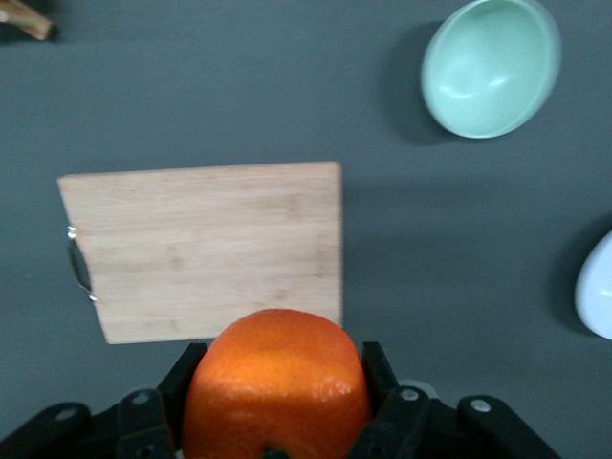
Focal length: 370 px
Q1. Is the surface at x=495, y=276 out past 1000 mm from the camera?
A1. no

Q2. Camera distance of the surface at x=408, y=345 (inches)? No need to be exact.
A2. 22 in

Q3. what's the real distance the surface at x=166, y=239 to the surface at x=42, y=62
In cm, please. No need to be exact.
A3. 23 cm

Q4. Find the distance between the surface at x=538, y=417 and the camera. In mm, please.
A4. 645 mm

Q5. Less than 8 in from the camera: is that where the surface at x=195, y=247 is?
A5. no

